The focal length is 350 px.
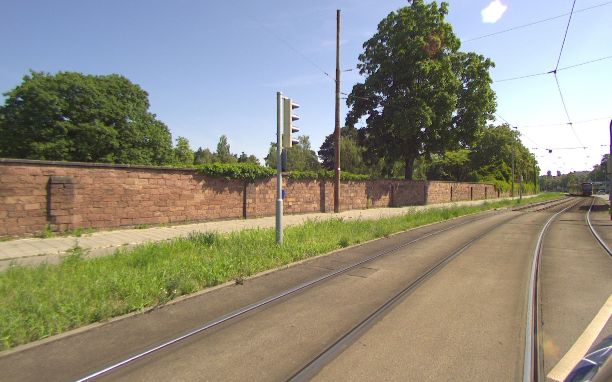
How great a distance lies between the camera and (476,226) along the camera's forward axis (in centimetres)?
1351

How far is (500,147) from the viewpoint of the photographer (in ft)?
254

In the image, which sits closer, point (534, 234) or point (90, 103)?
point (534, 234)

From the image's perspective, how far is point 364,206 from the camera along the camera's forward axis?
22370 mm

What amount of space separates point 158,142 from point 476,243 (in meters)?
48.6

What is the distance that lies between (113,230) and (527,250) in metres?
11.7

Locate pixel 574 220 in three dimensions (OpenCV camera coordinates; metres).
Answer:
(12.37, 1.29, 16.02)

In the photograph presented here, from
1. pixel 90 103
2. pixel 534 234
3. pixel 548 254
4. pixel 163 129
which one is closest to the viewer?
pixel 548 254

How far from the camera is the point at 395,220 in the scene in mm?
13633

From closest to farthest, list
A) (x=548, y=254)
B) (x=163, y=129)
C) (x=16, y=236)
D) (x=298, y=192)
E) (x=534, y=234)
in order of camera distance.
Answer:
1. (x=548, y=254)
2. (x=16, y=236)
3. (x=534, y=234)
4. (x=298, y=192)
5. (x=163, y=129)

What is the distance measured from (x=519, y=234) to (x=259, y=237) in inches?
333

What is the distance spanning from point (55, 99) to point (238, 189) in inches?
1575

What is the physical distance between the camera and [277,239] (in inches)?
329

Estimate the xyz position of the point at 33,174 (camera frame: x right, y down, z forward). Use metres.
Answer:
(-7.36, -0.42, 9.59)

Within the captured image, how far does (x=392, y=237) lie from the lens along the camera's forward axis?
10416mm

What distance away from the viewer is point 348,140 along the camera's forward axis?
73.9m

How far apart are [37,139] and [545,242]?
178 feet

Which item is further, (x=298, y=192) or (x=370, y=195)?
(x=370, y=195)

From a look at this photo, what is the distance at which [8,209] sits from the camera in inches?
362

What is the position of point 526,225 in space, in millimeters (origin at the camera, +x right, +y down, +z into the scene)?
(8718, 1308, 13756)

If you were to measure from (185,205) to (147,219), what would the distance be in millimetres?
1476

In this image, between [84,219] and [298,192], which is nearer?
[84,219]

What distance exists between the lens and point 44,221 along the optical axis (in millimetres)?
9725
